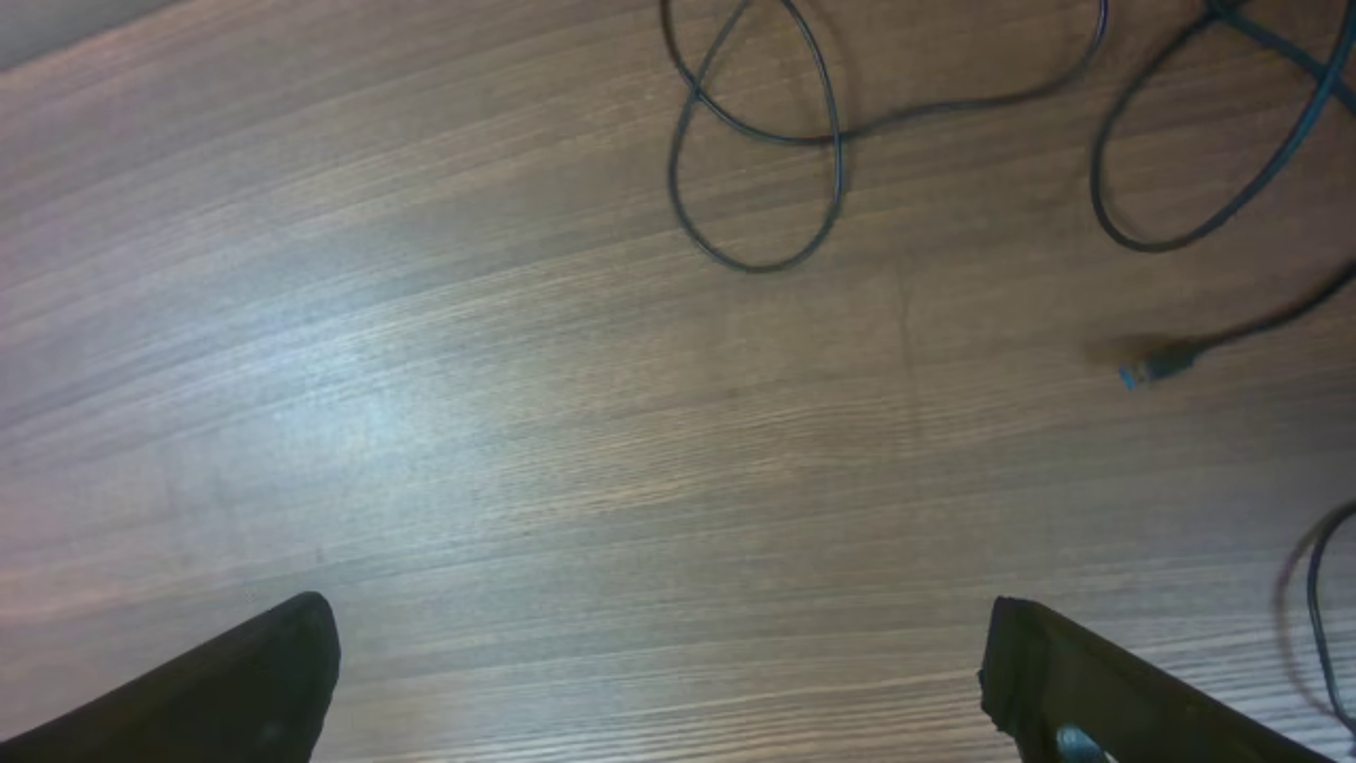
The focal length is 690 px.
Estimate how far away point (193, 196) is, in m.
0.46
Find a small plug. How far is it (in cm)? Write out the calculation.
Location: (1170, 359)
Edge pixels: (1122, 378), (1202, 346)
Size in pixels = √((1202 - 1122)² + (378 - 346)²) = 86 px
Actual size ≈ 4.3 cm
Depth = focal length · actual size / size in pixels = 690 · 4.3 / 86 = 34.5 cm
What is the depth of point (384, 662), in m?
0.43
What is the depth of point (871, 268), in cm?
37.8
